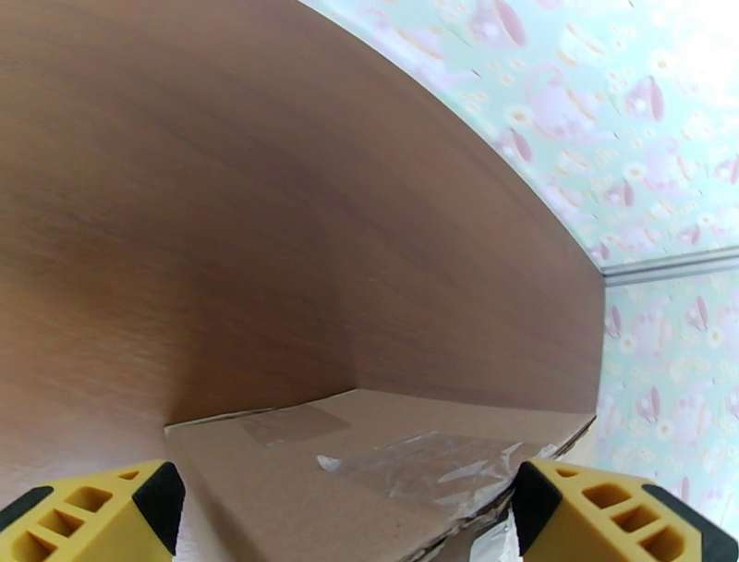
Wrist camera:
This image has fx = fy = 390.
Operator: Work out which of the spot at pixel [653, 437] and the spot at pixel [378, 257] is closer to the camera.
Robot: the spot at pixel [378, 257]
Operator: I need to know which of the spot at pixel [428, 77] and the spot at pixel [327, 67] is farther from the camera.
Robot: the spot at pixel [428, 77]
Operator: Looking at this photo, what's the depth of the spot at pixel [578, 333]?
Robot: 496 millimetres
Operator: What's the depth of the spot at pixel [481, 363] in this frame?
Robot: 341 millimetres
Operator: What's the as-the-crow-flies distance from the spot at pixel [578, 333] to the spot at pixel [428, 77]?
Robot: 407 millimetres
